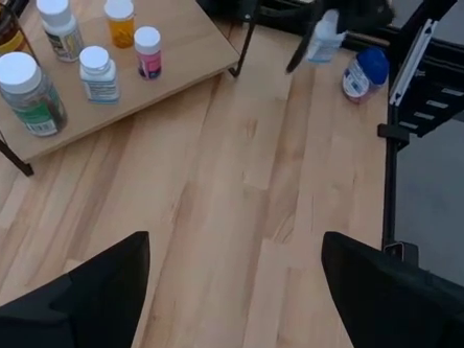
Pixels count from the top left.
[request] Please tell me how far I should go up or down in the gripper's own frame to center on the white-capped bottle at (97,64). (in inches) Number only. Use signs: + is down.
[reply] -2.4
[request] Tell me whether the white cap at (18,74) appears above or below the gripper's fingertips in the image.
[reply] above
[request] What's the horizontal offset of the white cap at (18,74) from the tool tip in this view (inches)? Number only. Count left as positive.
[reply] 9.5
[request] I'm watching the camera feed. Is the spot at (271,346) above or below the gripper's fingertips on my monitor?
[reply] below
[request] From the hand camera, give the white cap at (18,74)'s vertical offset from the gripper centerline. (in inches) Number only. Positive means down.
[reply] -2.0
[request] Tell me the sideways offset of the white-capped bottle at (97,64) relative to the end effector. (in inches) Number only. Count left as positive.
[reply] 6.5
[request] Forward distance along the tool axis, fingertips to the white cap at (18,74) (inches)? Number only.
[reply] 12.9
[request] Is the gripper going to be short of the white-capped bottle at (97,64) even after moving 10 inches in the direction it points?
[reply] yes
